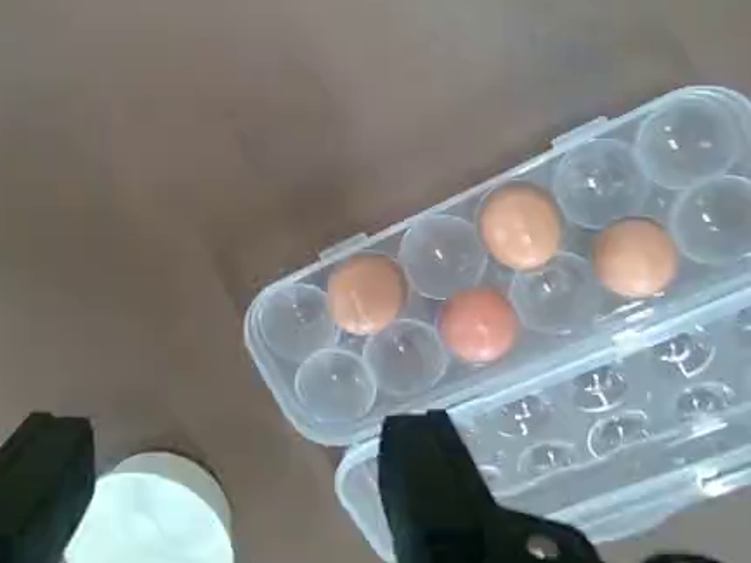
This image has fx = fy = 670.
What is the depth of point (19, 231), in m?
0.456
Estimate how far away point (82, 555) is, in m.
0.465
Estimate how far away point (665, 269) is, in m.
0.353
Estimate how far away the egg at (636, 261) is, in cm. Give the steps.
Real size ~ 4.2 cm
Edges: (636, 219), (636, 297)
Size in the image = 297 - 219 = 78 px
Distance = focal length * real size / size in the image = 670 * 4.2 / 78 = 36.1 cm
